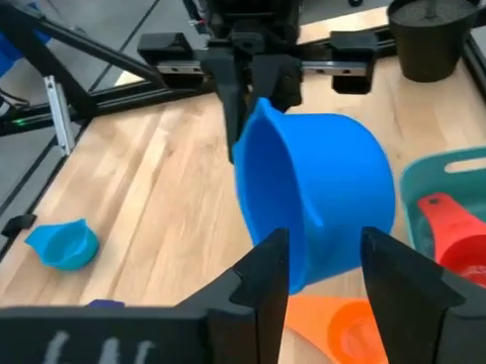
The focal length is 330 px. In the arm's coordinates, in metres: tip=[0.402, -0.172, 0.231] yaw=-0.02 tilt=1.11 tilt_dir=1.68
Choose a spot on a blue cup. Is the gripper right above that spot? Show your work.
Blue cup: pixel (314, 172)
Where the gripper would land: (330, 261)
Offset right in the picture ≈ 0.000 m
Offset up in the picture ≈ 0.024 m
Picture right, in the arm's axes = (cos(yaw), sin(yaw)) = (cos(-0.02), sin(-0.02)) = (1.000, -0.020)
Picture up, in the arm's axes = (-sin(yaw), cos(yaw)) = (0.020, 1.000)
Move = offset right * picture right + offset up * picture up = 0.000 * (1.000, -0.020) + 0.024 * (0.020, 1.000) = (0.000, 0.024) m
Goal = tip + move = (0.402, -0.172) + (0.000, 0.024) = (0.402, -0.148) m
Length of the move = sqrt(0.000^2 + 0.024^2) = 0.024 m
Lined up (within 0.02 m)? 0.024 >= 0.02, so no
